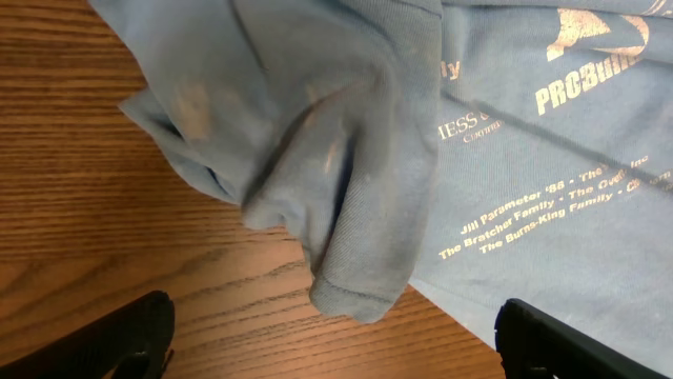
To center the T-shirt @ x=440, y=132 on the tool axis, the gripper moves 4.6 cm to the right and 2.9 cm up.
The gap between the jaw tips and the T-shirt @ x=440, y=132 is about 9.4 cm.
